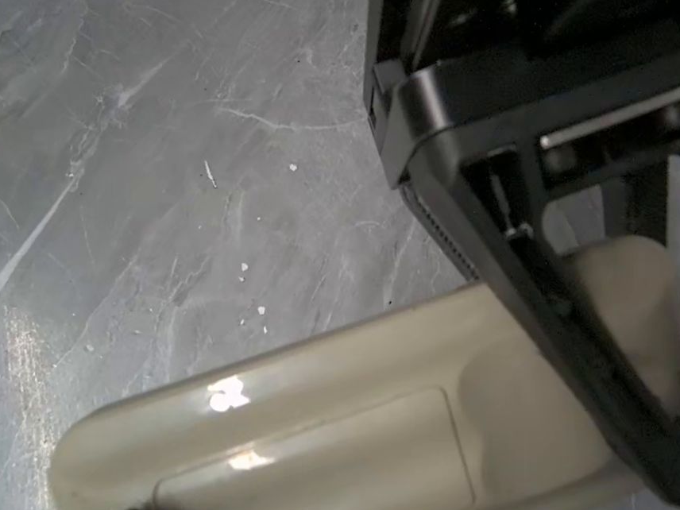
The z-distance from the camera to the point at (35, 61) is 37.0cm.
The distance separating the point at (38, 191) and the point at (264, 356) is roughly 28.9cm.
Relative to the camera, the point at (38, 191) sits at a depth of 34.3cm.
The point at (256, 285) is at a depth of 33.4cm.
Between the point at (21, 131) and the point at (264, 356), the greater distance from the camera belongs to the point at (21, 131).
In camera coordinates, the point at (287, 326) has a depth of 32.8cm.
